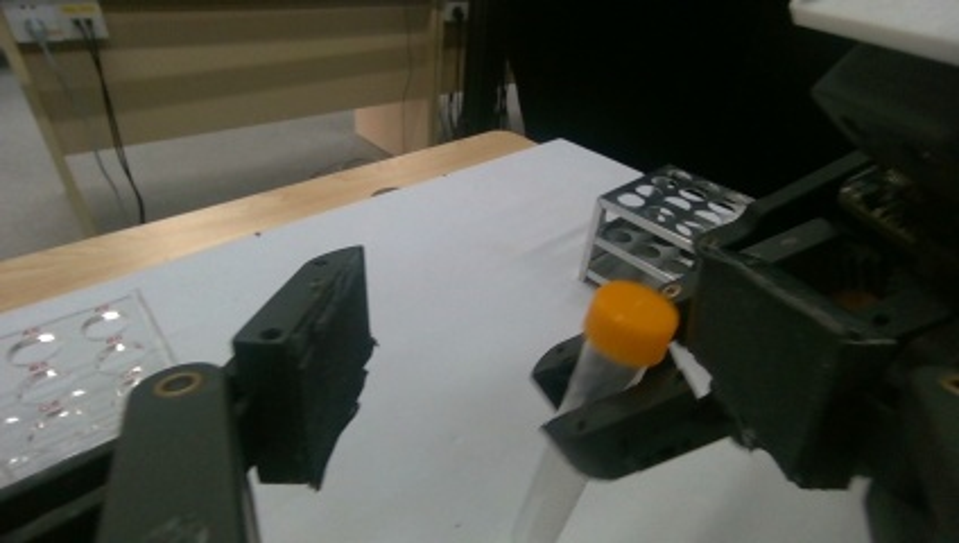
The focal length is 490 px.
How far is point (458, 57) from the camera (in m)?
1.793
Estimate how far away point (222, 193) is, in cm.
178.7
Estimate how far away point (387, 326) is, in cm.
32.6
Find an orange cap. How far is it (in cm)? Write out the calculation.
Pixel: (629, 326)
Edge pixels: (592, 306), (668, 341)
Apparent size = sqrt((668 - 592)^2 + (341 - 306)^2) = 84 px
Real size: about 1.9 cm
Distance from the camera = focal length * real size / apparent size = 490 * 1.9 / 84 = 11.1 cm
